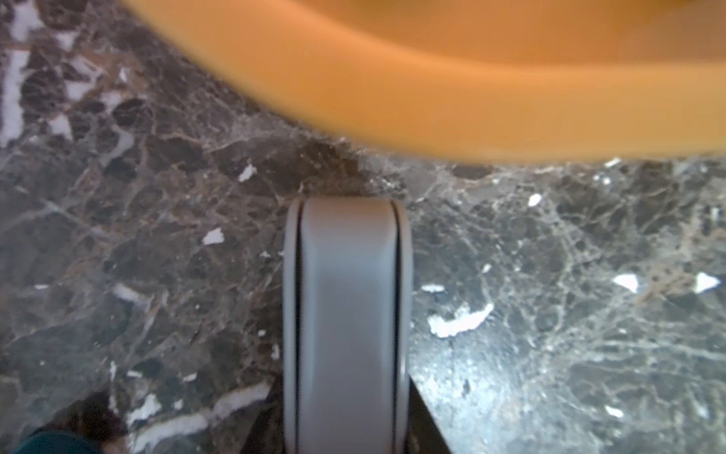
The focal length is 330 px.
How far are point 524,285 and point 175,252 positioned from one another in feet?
0.356

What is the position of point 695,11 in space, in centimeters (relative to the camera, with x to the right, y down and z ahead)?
(10.5, -6.4, 10.7)

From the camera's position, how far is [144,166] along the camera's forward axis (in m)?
0.092

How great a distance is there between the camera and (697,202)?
118 millimetres

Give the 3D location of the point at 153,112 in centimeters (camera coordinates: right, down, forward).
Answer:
(-6.1, -3.1, 9.1)

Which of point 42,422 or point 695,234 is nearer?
point 42,422

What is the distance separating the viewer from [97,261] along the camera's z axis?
0.092 meters

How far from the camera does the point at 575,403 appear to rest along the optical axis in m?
0.117

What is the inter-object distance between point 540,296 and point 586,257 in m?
0.019

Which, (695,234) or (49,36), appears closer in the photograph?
(49,36)

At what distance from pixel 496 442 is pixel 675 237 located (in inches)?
3.41

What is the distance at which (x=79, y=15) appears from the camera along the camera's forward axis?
85 millimetres

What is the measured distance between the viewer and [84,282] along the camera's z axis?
0.092 meters

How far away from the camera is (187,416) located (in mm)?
100

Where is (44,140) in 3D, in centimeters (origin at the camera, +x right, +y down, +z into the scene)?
(-9.1, -2.3, 8.7)

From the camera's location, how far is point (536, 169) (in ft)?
0.357

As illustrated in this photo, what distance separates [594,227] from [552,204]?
1.6 centimetres

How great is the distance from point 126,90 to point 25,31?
3.1cm

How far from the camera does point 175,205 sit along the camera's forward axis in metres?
0.094
